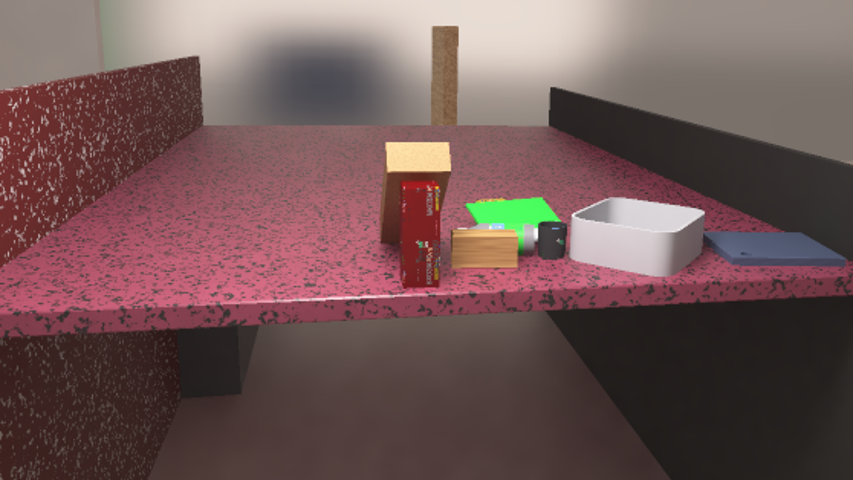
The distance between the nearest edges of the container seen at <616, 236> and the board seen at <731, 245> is 2.2cm.
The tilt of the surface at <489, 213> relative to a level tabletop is 22°.
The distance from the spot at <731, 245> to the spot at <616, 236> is 21.1cm.
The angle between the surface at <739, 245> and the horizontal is 1°.
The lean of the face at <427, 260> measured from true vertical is 0°.
